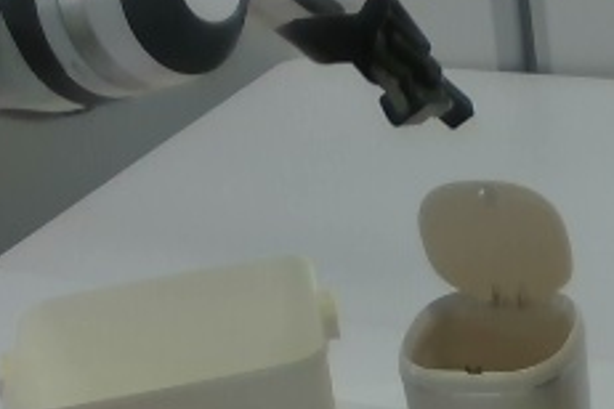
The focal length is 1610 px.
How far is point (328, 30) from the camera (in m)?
1.003
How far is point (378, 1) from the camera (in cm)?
101.2
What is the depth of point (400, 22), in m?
1.069
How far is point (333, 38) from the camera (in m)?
1.010
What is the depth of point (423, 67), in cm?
107.5
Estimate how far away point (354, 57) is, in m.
1.025
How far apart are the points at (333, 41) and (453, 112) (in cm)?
13.1
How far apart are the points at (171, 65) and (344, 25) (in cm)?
16.3
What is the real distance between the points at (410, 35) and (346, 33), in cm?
8.0
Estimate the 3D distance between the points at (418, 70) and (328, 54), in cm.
7.7
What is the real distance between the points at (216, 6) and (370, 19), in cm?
15.9
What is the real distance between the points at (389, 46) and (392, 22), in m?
0.032
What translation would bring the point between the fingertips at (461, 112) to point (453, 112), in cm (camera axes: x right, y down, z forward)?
-0.5, 0.4, -2.1
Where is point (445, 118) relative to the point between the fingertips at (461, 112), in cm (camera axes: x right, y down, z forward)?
-1.1, 0.7, -1.9
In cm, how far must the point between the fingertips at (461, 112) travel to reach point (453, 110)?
2.4
